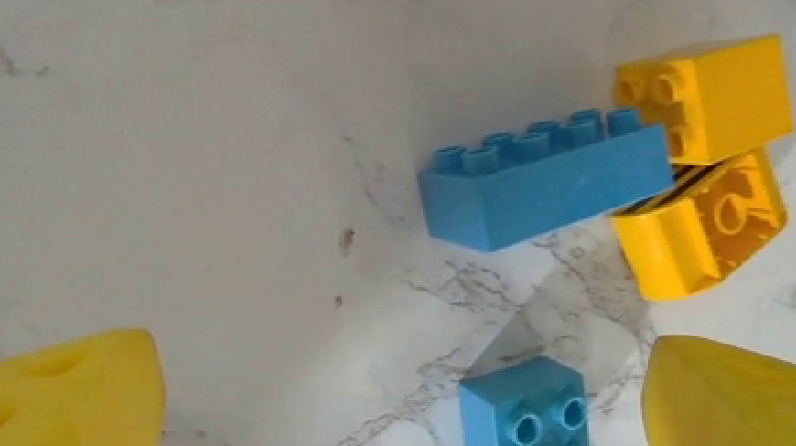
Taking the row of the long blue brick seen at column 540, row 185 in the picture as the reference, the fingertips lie below it.
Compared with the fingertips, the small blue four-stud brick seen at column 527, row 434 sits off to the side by 3.4cm to the right.
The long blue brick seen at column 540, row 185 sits 9.6cm from the gripper's fingertips.
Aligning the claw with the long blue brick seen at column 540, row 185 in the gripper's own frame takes 3.4cm to the right and 2.5cm down.
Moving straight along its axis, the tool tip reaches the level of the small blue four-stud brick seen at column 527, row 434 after 6.4cm.
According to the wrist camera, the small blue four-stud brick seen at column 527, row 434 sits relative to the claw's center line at 9.3cm down.
